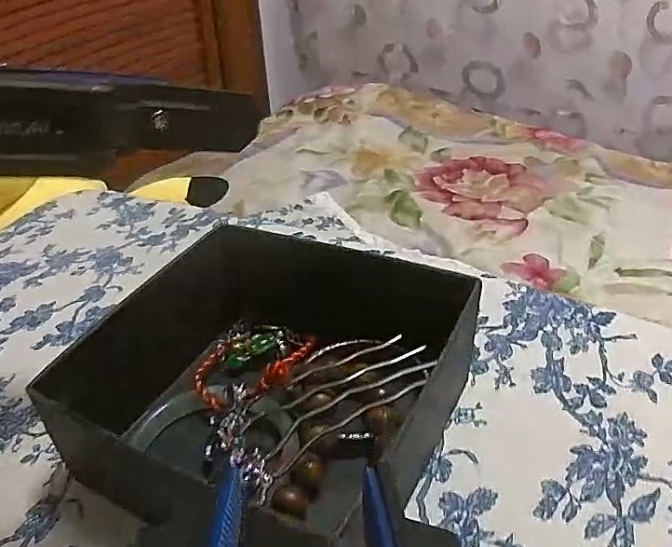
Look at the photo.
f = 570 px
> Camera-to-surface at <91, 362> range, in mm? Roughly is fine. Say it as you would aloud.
Two hundred ten millimetres
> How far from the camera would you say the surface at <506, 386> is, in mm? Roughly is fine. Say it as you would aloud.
Two hundred fifty-one millimetres
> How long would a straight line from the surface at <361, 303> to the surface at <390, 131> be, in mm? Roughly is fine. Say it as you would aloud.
One thousand eighty millimetres
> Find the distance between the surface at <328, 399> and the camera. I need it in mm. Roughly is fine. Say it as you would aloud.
Two hundred twenty-seven millimetres
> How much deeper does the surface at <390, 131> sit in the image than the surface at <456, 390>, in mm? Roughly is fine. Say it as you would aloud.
One thousand forty-eight millimetres
